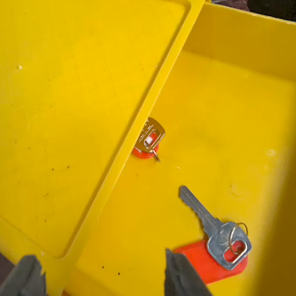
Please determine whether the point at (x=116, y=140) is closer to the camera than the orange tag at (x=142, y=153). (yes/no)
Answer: yes
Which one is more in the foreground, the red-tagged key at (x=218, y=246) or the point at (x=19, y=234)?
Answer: the point at (x=19, y=234)
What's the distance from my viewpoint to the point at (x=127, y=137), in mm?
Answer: 164mm
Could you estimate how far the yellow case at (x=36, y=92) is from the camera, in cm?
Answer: 18.7cm
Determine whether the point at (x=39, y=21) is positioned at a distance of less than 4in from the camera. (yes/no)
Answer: no
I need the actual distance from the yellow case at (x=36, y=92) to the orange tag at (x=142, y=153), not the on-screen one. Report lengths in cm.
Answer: 8.9cm
